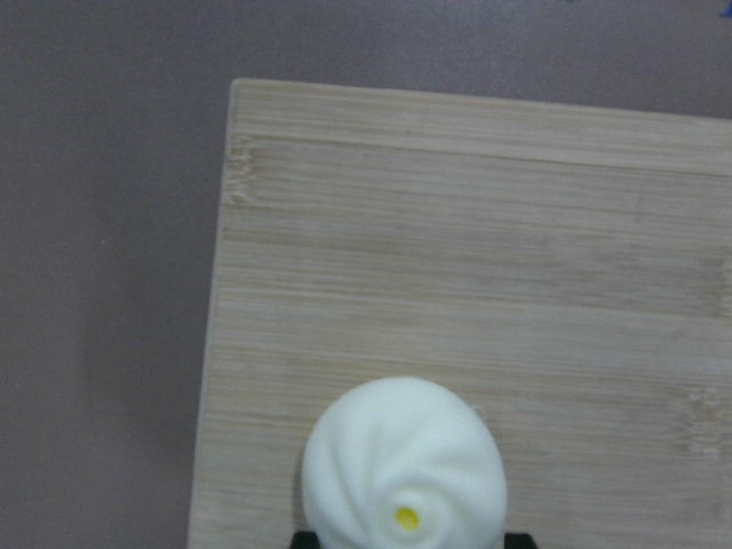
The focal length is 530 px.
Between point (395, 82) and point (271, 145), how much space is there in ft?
0.171

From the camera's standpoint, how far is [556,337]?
168mm

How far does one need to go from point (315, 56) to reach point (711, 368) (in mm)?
169

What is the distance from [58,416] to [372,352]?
0.111 m

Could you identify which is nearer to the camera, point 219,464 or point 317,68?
point 219,464

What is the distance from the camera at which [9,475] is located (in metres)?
0.181

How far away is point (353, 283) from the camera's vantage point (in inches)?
6.59

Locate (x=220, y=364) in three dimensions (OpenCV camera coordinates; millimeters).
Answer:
(-46, 29, 166)

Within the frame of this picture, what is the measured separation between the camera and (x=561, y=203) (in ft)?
0.559

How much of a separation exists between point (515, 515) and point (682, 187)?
0.387 ft

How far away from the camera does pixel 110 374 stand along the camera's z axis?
182mm

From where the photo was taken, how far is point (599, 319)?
0.169m

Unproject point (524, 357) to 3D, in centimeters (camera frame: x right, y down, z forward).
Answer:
(5.0, 2.7, 16.8)

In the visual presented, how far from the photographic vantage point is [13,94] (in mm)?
185

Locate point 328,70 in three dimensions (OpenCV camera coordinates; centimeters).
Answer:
(-1.4, -7.2, 18.7)

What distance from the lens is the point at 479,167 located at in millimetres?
170

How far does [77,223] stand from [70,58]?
0.192 ft

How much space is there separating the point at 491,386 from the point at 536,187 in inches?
2.57

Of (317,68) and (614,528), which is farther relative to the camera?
(317,68)

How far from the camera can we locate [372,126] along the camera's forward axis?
0.170 meters
